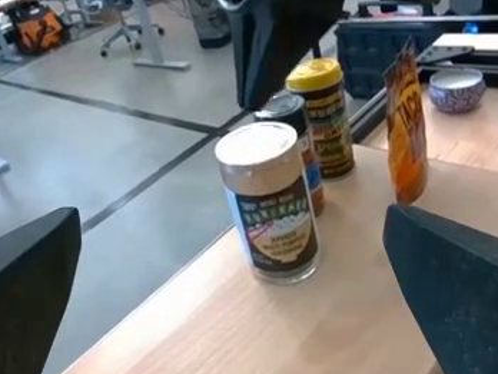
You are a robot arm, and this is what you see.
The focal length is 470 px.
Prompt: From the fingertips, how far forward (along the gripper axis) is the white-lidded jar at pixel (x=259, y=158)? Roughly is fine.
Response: 19 cm.

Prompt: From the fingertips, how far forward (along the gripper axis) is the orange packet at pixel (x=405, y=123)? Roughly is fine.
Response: 25 cm.

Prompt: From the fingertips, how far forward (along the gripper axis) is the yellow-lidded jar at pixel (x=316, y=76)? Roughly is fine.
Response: 31 cm.

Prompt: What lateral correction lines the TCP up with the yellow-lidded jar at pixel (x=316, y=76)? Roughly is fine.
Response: Maybe 10 cm right.

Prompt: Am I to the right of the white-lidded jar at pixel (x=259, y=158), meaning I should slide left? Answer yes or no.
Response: No

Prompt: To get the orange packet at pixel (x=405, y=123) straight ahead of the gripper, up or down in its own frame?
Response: The gripper should go down.

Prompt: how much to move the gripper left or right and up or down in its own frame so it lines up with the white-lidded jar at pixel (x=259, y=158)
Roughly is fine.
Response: It's 4 cm right and 6 cm down.

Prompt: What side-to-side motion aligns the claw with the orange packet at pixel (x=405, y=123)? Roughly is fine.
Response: It comes to 16 cm right.

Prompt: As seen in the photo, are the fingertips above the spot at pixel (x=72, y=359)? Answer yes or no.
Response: Yes.

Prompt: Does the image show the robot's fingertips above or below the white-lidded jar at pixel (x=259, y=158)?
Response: The robot's fingertips appear below the white-lidded jar at pixel (x=259, y=158) in the image.

